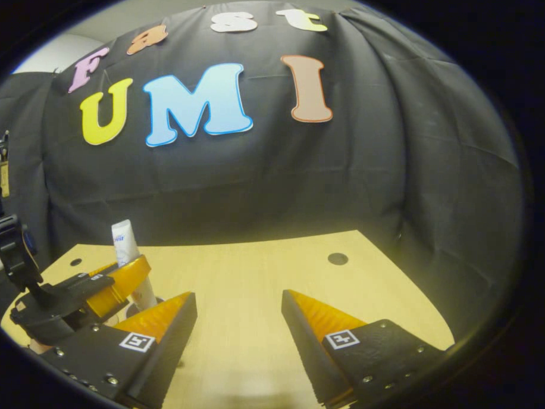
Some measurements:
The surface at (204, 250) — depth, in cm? I'd estimate 50.8 centimeters.
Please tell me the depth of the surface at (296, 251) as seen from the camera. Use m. Its depth is about 0.485 meters.
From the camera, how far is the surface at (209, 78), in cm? Looks like 48.1 centimeters.
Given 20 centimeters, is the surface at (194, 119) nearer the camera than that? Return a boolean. false
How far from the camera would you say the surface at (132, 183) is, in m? Around 0.559 meters.
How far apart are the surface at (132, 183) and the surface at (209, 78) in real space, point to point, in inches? They're about 20.0 inches apart.
